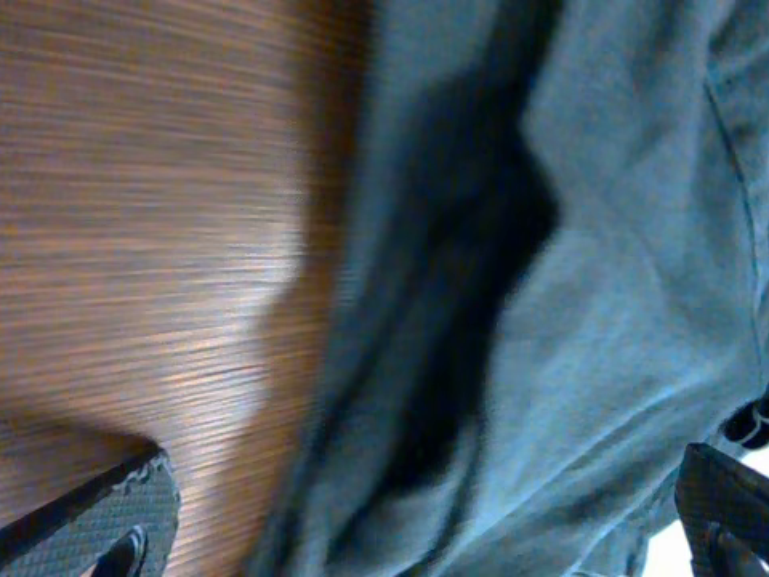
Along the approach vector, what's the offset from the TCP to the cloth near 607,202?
Around 0.046 m to go.
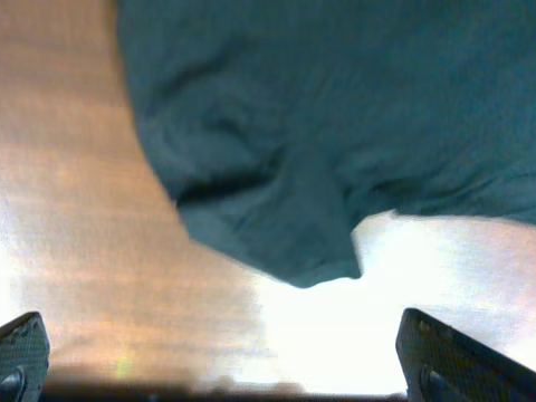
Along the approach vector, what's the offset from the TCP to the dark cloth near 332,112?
Around 0.262 m to go.
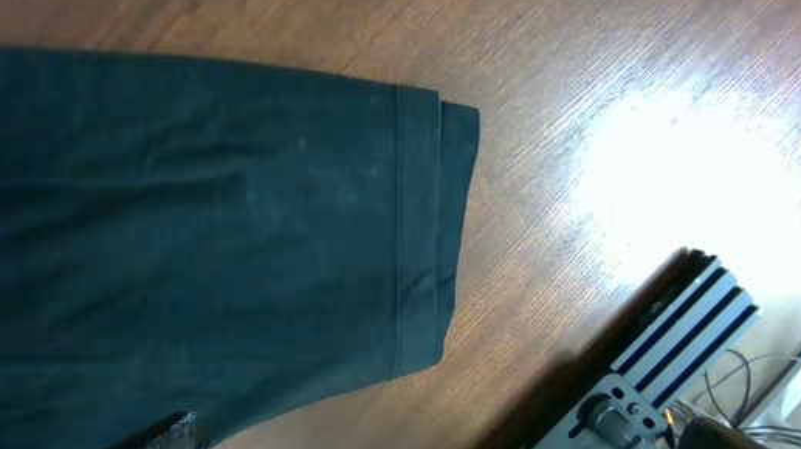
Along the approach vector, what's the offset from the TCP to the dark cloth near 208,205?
Around 0.194 m to go.
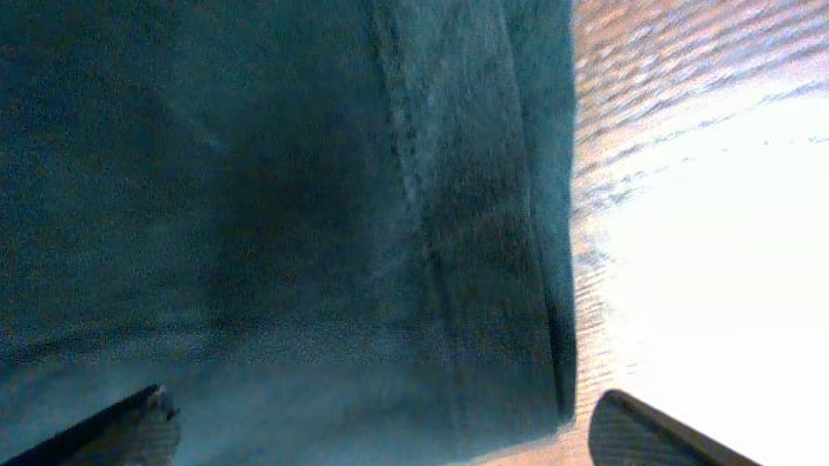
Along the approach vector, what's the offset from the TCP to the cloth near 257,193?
Around 0.029 m to go.
